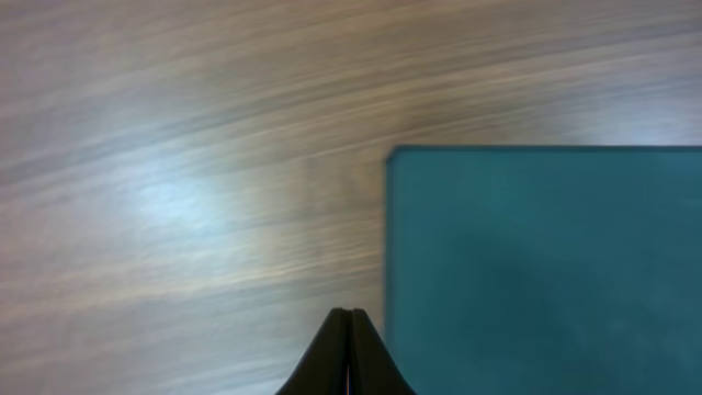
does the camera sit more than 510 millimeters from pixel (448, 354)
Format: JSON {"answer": false}
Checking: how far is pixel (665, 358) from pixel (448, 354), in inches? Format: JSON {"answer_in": 5.3}
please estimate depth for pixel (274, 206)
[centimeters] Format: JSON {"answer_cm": 30.8}
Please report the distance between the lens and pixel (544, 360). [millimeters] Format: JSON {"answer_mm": 222}
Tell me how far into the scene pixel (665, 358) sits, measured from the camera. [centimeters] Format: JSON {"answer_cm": 22.0}
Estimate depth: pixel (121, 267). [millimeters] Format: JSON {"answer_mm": 312}
